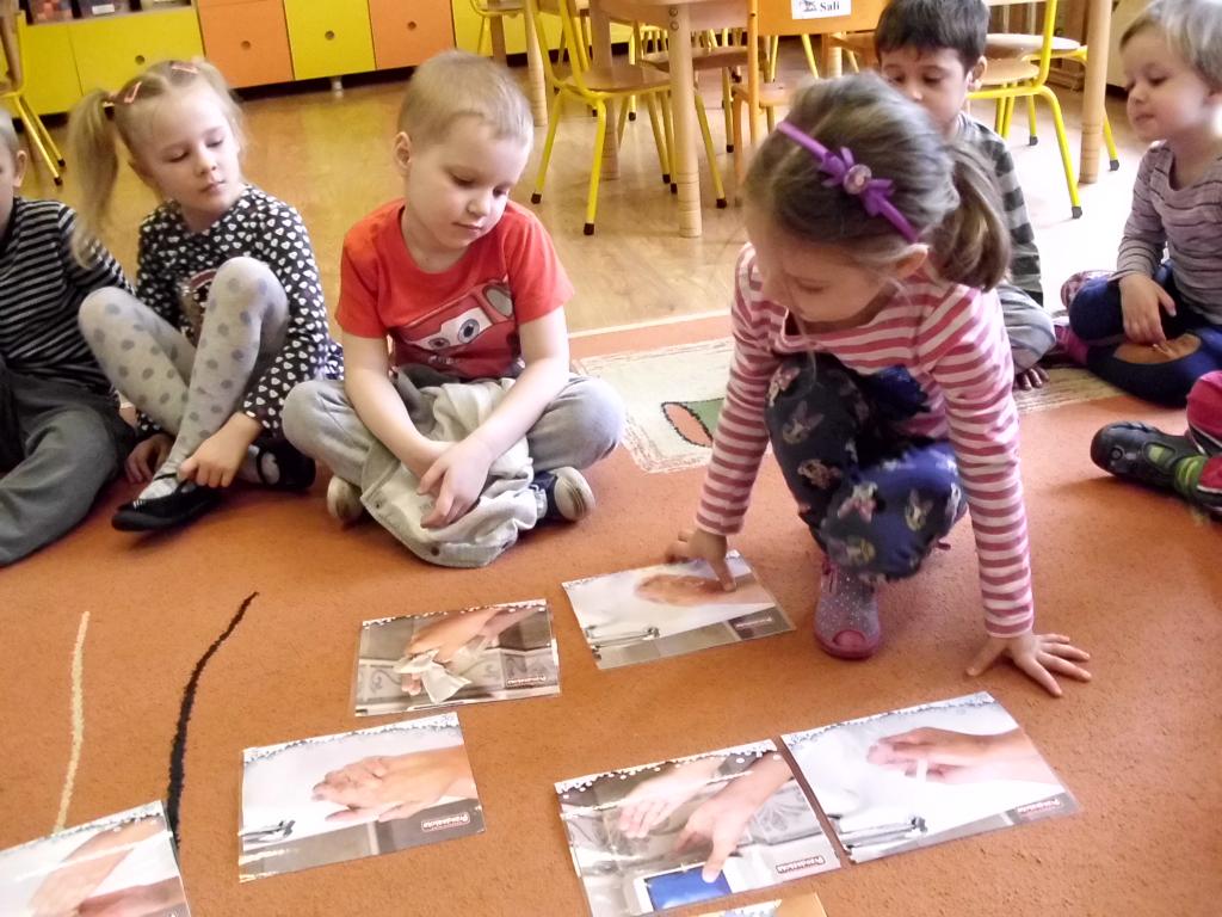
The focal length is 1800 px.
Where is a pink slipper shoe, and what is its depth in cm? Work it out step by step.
Position in the image: (847, 615)
Opposite edges: (833, 564), (857, 658)
Apparent size = √((857 - 833)² + (658 - 564)²) = 97 px
Real size ≈ 11.5 cm
Depth = focal length · real size / apparent size = 1800 · 11.5 / 97 = 213.4 cm
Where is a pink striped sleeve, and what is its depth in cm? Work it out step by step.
Position in the image: (985, 447)
Opposite edges: (958, 288), (1014, 634)
Apparent size = √((1014 - 958)² + (634 - 288)²) = 351 px
Real size ≈ 39.0 cm
Depth = focal length · real size / apparent size = 1800 · 39.0 / 351 = 200.0 cm
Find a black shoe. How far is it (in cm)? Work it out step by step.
Position in the image: (166, 509)
Opposite edges: (110, 523), (220, 494)
Apparent size = √((220 - 110)² + (523 - 494)²) = 114 px
Real size ≈ 16.0 cm
Depth = focal length · real size / apparent size = 1800 · 16.0 / 114 = 252.6 cm
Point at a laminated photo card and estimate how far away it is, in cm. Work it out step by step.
Position in the image: (927, 775)
Opposite edges: (806, 777), (1053, 773)
Apparent size = √((1053 - 806)² + (777 - 773)²) = 247 px
Real size ≈ 26.5 cm
Depth = focal length · real size / apparent size = 1800 · 26.5 / 247 = 193.1 cm
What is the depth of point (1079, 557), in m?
2.310
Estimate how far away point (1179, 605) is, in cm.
219.4
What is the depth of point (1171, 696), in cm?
203.5
